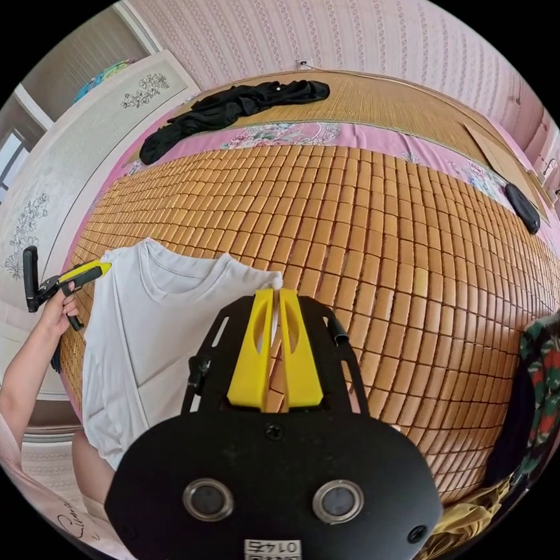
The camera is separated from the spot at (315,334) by 8.1 cm.
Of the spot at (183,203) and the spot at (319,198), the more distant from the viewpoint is the spot at (183,203).
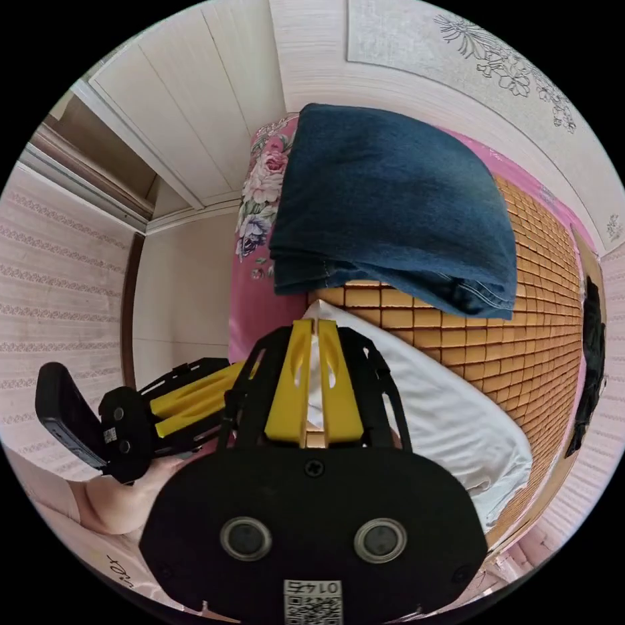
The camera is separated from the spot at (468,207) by 15.7 cm.
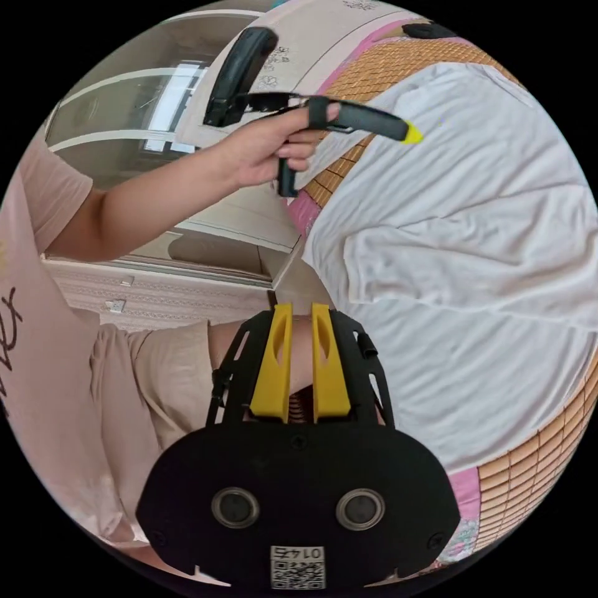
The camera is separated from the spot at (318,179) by 30.5 cm.
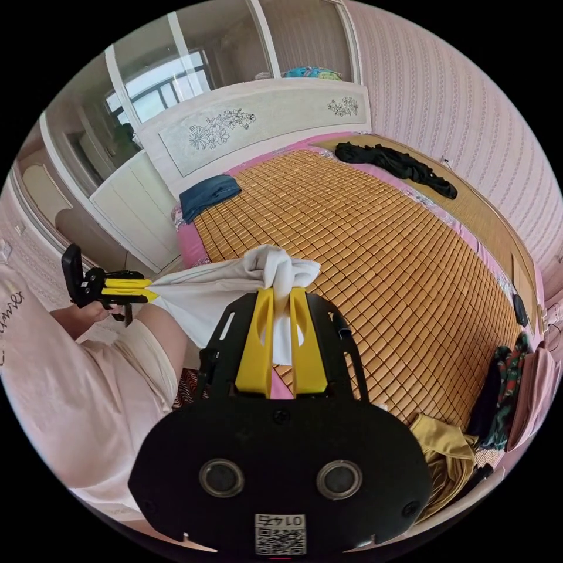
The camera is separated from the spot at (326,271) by 40.1 cm.
